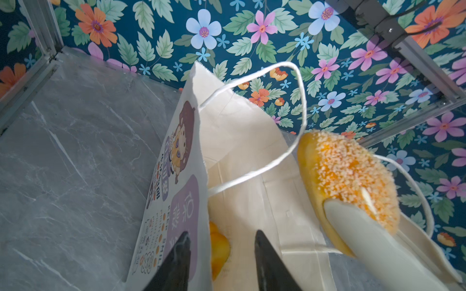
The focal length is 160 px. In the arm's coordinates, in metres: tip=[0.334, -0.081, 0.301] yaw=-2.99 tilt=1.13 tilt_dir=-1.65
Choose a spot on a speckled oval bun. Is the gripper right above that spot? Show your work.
Speckled oval bun: pixel (343, 174)
Going straight down, the gripper lands at: (152, 261)
Error right in the image ≈ 0.071 m
Error up in the image ≈ 0.037 m
Image right, in the arm's axes = (cos(yaw), sin(yaw)) = (cos(-2.99), sin(-2.99)) = (-0.989, -0.151)
Image up, in the arm's axes = (-sin(yaw), cos(yaw)) = (0.151, -0.989)
Move = error right × image right + error up × image up = 0.071 × (-0.989, -0.151) + 0.037 × (0.151, -0.989) = (-0.065, -0.047) m
Goal = tip + move = (0.334, -0.081) + (-0.065, -0.047) = (0.269, -0.128) m
Distance to move = √((-0.065)² + (-0.047)²) = 0.080 m
Lined up (within 0.02 m)? 0.080 ≥ 0.02, so no
